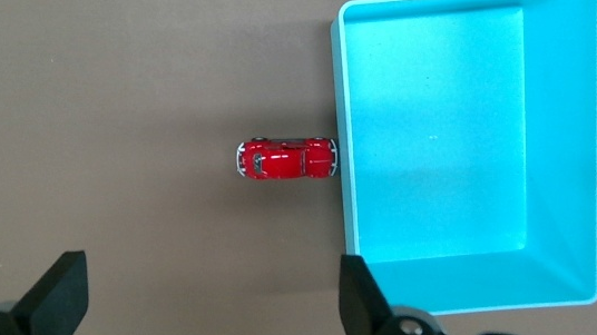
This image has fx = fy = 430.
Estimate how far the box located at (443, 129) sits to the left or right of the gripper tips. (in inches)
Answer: For the box located at (443, 129): 9.8 inches to the right.
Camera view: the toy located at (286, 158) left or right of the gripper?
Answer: Confirmed: right.
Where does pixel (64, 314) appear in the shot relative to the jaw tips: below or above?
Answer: In the shot, pixel (64, 314) is below the jaw tips.
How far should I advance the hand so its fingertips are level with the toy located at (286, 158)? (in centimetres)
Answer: 29.8 centimetres.
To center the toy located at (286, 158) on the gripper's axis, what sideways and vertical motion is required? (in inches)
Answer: To center the toy located at (286, 158) on the tool axis, the gripper moves 2.3 inches to the right and 1.1 inches down.
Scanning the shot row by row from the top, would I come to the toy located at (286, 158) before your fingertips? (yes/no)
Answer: Yes.
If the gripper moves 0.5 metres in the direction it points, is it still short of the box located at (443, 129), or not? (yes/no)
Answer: no
